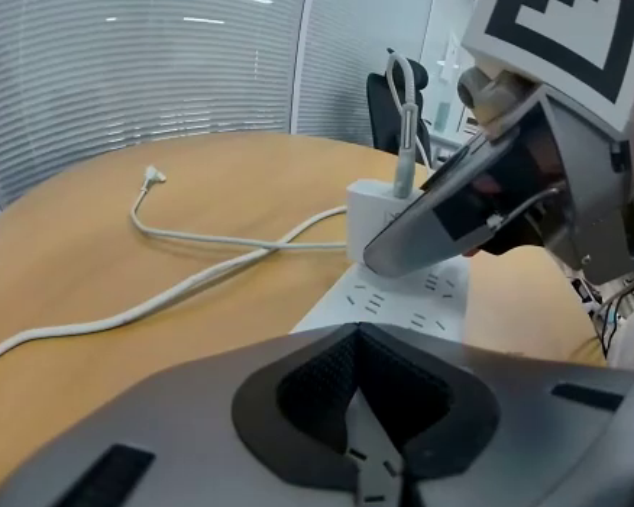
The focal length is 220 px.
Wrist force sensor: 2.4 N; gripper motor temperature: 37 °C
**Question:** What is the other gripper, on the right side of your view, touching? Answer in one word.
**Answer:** Charger

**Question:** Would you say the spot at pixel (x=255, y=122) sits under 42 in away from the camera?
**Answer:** Yes.

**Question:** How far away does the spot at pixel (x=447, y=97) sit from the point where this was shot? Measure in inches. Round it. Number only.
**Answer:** 66

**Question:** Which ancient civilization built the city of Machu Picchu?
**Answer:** Machu Picchu was built by the Inca civilization.

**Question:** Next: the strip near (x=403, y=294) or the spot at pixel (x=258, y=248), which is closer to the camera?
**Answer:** strip near (x=403, y=294)

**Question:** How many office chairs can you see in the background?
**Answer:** Just one

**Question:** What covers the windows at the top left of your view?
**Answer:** Horizontal blinds

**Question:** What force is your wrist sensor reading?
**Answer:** 2.4 N

